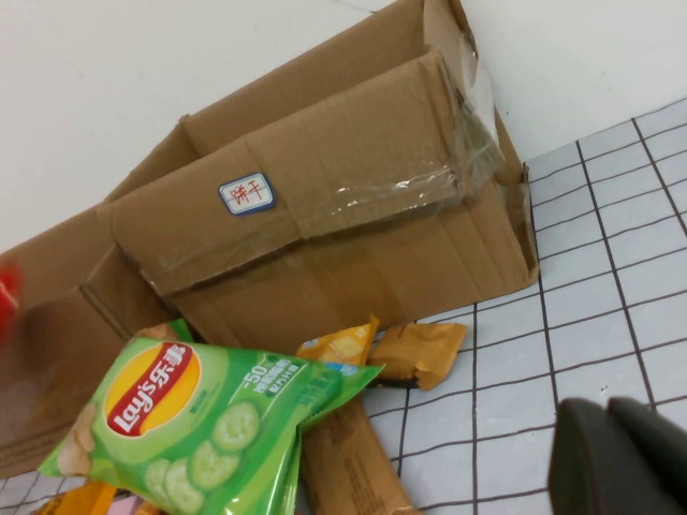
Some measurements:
How far is point <607, 60> from me, looking through this camera? Give it in centimeters.
Answer: 55.4 cm.
How far is point <572, 174> from me, looking through this camera? Give it in centimeters.
Answer: 55.6 cm.
How far is point <465, 100> from me, looking through this camera? Give it in centimeters.
Answer: 38.5 cm.
How far is point <569, 145> from me, looking through this camera? Give it in centimeters.
Answer: 59.5 cm.
How far is point <544, 413> from me, looking through this camera? Give it in centimeters.
Answer: 37.4 cm.
How far is point <218, 102> from me, looking through this camera? Give it in centimeters.
Answer: 58.6 cm.
So how far away from us is point <300, 415> in this picture? Give it in centimeters.
Answer: 35.3 cm.
